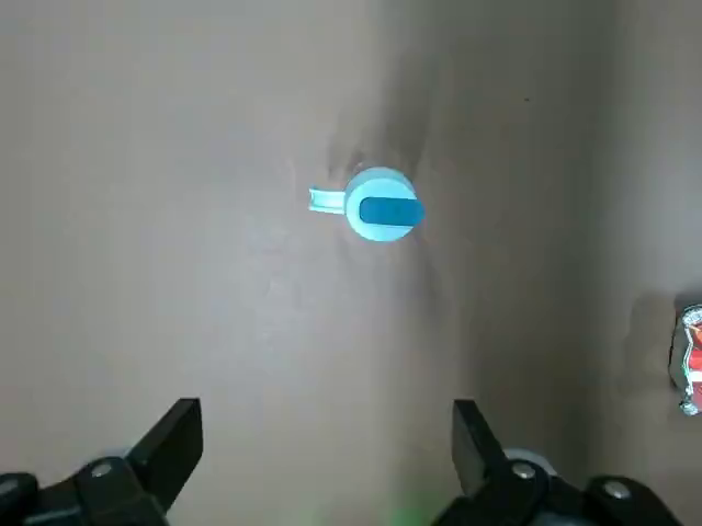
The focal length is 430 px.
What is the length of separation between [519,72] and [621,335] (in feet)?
1.249

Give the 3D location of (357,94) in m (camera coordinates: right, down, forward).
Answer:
(0.005, -0.207, 0.504)

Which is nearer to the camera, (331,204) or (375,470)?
(331,204)

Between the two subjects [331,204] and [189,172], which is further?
[189,172]

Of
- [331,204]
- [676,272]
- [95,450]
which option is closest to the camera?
[331,204]

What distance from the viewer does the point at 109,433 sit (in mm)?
623

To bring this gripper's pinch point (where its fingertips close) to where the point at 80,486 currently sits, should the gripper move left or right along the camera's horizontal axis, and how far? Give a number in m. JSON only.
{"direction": "left", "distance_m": 0.051}

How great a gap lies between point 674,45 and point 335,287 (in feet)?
1.622

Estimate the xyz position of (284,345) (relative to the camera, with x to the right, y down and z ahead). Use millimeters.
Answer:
(-94, 106, 587)

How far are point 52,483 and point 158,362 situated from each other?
278 mm

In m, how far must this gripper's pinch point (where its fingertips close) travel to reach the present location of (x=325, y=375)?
0.455

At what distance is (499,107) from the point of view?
0.509m

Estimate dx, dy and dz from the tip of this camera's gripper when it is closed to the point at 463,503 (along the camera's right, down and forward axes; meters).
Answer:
(0.029, -0.007, -0.077)

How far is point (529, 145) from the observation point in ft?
1.707

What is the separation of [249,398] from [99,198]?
0.333m

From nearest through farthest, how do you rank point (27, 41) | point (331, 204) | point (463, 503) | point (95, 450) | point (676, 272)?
point (463, 503), point (331, 204), point (27, 41), point (676, 272), point (95, 450)

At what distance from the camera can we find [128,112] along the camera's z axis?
50.7 cm

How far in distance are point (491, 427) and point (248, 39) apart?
2.004ft

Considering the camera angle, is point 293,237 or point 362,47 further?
point 293,237

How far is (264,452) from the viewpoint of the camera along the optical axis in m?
0.632

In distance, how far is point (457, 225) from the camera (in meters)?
0.546

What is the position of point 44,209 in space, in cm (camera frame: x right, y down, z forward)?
(-39.3, -7.6, 53.7)

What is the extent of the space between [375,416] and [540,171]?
40.2cm

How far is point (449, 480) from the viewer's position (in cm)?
64.7

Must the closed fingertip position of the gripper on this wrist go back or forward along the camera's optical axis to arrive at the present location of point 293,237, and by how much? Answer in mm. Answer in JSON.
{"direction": "forward", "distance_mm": 392}

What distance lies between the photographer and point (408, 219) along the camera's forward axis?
1.161ft

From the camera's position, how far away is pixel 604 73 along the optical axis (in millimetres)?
500
